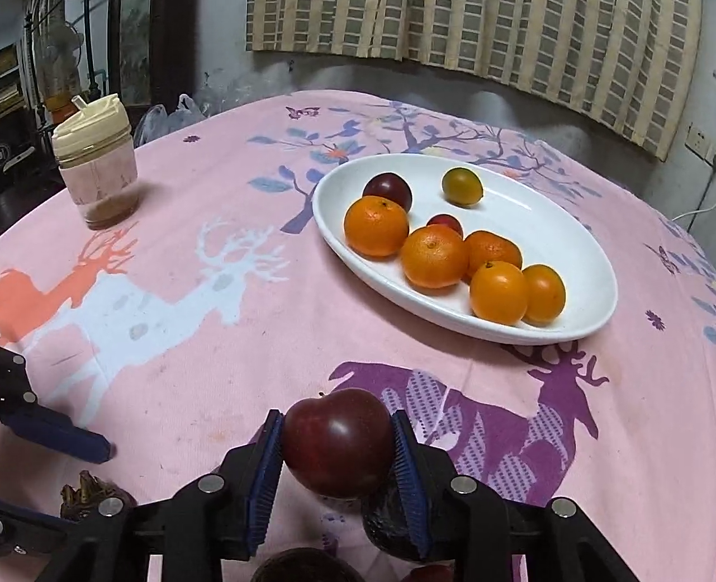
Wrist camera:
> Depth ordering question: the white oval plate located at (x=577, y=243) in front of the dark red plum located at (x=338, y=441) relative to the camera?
no
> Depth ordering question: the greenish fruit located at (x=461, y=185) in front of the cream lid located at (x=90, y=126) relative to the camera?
no
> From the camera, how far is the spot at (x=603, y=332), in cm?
22.3
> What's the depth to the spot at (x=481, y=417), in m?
0.165
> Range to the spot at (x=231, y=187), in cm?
32.4
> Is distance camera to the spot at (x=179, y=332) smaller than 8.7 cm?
no
